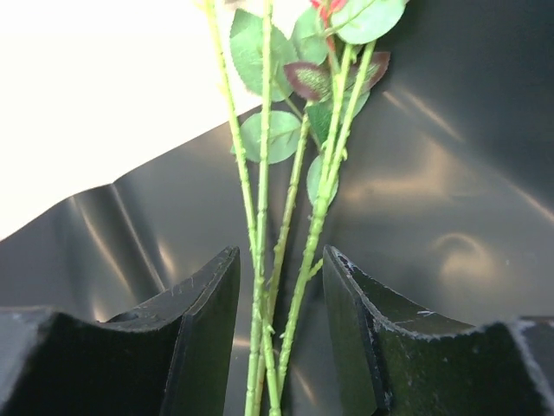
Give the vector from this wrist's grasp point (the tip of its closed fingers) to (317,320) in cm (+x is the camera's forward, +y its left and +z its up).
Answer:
(4.4, -2.0, -4.3)

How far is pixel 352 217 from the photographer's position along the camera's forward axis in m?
0.19

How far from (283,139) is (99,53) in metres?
0.15

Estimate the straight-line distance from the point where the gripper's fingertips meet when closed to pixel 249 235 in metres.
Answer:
0.05

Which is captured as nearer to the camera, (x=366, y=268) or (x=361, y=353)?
(x=361, y=353)

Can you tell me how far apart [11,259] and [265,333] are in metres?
0.20

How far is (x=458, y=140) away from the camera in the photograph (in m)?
0.18

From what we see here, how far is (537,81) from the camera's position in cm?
14.8

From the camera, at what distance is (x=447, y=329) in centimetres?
4.0

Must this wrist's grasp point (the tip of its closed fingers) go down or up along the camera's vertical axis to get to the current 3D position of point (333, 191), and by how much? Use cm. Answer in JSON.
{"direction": "up", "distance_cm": 3.0}

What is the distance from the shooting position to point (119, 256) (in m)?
0.23

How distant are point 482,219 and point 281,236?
0.11 meters

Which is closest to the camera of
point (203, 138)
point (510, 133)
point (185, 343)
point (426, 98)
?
point (185, 343)

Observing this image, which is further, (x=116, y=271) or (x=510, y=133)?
(x=116, y=271)

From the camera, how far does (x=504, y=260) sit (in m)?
0.18

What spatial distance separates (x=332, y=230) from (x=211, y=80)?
0.12 m

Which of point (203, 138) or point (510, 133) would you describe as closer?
point (510, 133)

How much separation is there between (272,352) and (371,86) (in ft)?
0.52

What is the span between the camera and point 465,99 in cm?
17.2

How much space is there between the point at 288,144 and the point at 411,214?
0.08m

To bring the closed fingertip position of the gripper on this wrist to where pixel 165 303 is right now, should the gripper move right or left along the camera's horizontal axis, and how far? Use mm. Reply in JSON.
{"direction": "left", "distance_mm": 28}

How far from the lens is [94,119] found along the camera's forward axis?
238 mm

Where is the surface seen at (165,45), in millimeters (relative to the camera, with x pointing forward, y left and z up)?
(227, 79, 113)

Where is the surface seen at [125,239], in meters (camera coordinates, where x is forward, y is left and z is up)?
(0.225, 0.105, -0.017)

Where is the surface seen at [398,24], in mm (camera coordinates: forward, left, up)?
(177, -60, 99)

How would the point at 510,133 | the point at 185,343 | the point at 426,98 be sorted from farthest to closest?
the point at 426,98 → the point at 510,133 → the point at 185,343

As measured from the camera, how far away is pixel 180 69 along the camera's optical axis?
223 millimetres
